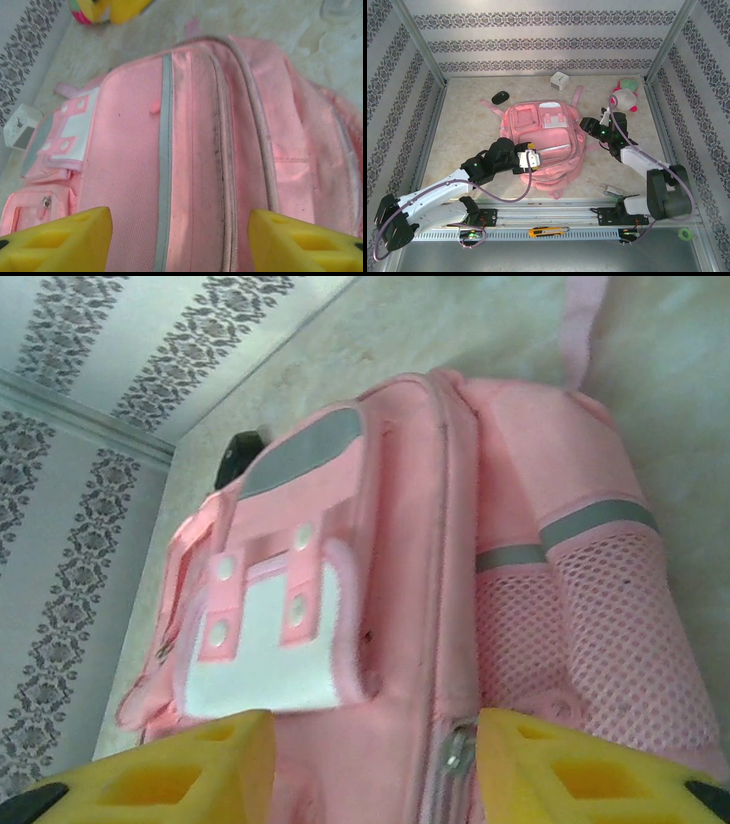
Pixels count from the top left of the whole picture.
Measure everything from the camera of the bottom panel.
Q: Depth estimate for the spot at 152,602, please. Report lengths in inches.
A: Roughly 26.2 inches from the viewpoint.
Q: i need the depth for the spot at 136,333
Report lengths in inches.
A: It's roughly 24.0 inches from the lens.
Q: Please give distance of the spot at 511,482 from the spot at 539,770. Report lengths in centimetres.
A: Approximately 15.2 centimetres.
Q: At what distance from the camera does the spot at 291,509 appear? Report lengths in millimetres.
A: It's about 239 millimetres away.
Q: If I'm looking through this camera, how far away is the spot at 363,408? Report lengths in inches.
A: It's roughly 9.6 inches from the lens.
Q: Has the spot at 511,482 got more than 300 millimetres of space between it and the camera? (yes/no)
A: no
